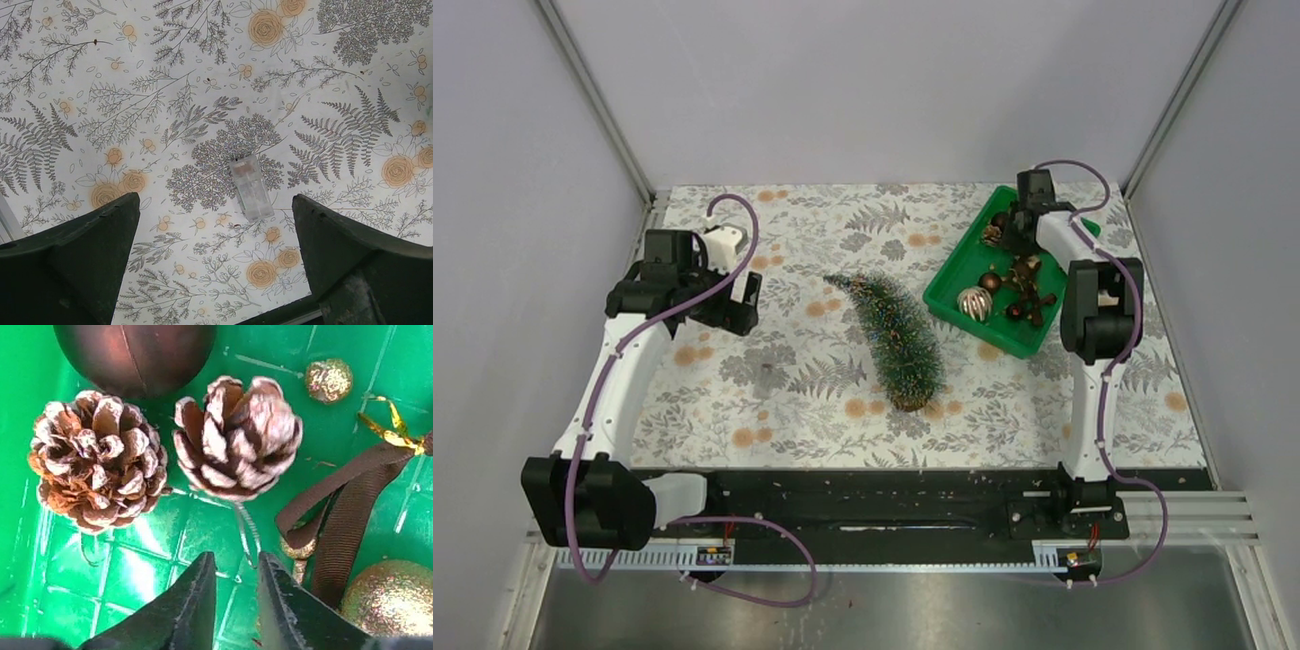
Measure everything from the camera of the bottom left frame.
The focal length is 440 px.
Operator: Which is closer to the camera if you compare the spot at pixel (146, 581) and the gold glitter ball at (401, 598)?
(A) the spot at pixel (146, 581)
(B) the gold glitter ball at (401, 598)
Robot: B
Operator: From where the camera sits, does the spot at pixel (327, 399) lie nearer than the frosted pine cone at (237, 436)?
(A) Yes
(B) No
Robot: B
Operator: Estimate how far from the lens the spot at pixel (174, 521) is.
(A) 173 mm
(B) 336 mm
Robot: A
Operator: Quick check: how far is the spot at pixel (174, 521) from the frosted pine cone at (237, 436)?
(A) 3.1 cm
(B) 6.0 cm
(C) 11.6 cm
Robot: B
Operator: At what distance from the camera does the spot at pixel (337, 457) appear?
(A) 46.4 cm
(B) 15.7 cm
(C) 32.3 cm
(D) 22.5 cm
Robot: B
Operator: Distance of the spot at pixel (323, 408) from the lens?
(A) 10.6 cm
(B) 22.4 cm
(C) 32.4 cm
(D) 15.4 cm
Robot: D
